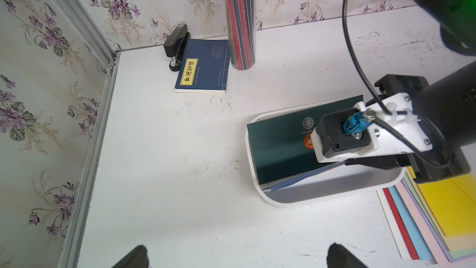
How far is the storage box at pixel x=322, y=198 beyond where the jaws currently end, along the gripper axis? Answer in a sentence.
The storage box at pixel x=322, y=198 lies ahead of the gripper tips, along the gripper axis, by 6.9 inches.
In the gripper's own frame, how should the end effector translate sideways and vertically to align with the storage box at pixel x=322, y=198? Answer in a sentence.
To line the gripper up with the storage box at pixel x=322, y=198 in its own frame, it should move 5.3 inches right and 4.5 inches down.
